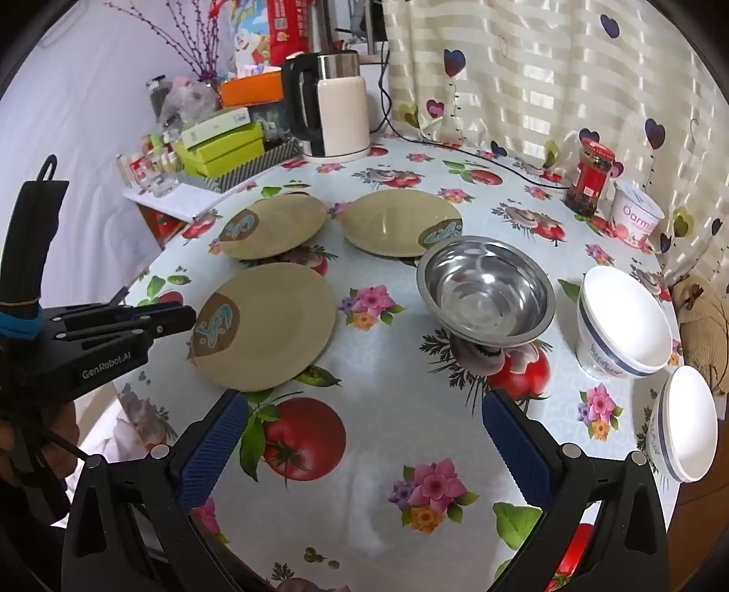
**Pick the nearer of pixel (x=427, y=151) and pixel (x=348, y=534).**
pixel (x=348, y=534)

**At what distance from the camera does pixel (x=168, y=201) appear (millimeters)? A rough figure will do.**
around 512 mm

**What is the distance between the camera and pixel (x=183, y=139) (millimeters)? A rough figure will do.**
around 396 mm

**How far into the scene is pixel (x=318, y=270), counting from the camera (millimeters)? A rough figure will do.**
around 304 mm

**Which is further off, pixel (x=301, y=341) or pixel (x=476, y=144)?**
pixel (x=476, y=144)

